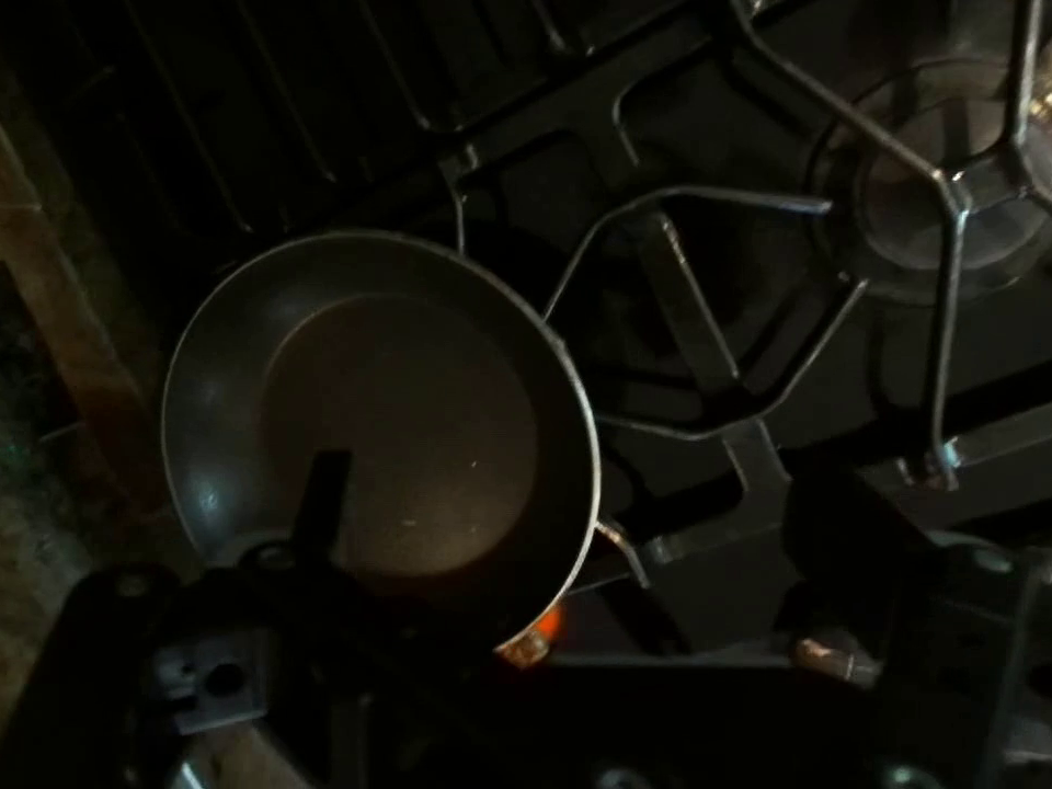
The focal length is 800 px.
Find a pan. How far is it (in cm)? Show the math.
Pixel: (399, 416)
Opposite edges: (171, 357), (600, 487)
Span in the image = √((600 − 171)² + (487 − 357)²) = 448 px
True span ≈ 20.2 cm
Distance from the camera = focal length × true span / span in the image = 800 × 20.2 / 448 = 36.1 cm
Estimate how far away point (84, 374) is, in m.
0.449
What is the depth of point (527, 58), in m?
0.358
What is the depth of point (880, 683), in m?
0.084
